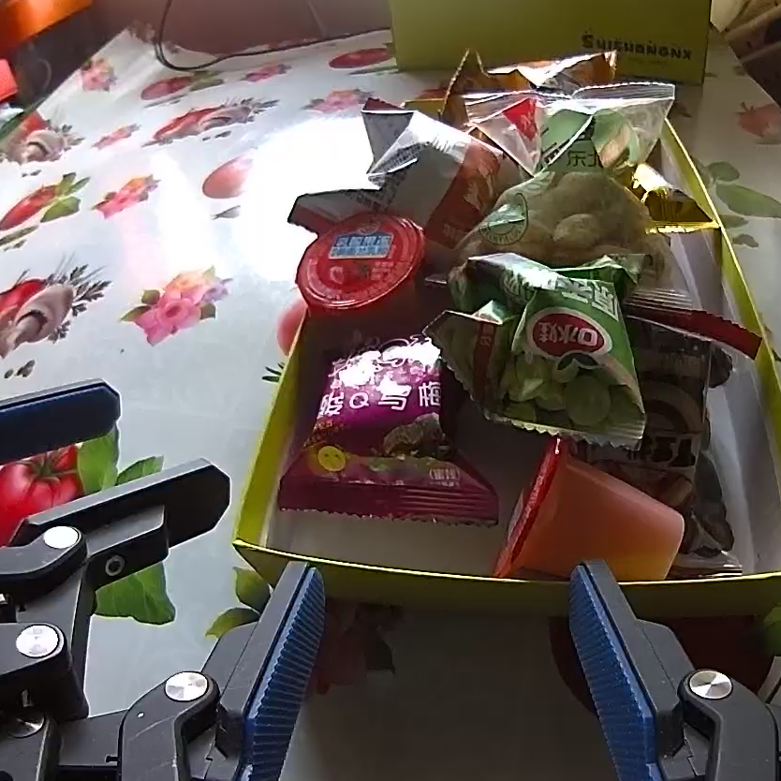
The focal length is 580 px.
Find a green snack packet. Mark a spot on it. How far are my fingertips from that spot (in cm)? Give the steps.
Where the fingertips would meet: pixel (446, 582), depth: about 12.9 cm
Green snack packet: pixel (534, 342), depth: about 13.6 cm
Ahead = object depth - fingertip depth = 13.6 - 12.9 = 0.7 cm
Right of the fingertips: about 2.1 cm
Down from the fingertips: about -5.6 cm
Distance = sqrt(ahead^2 + right^2 + down^2) = sqrt(0.7^2 + 2.1^2 + (-5.6)^2) = 6.0 cm
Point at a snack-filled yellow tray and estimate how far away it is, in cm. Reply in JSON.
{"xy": [773, 494], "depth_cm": 14.9}
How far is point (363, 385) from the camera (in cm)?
16.9
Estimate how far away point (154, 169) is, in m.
0.380
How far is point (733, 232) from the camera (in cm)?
25.8
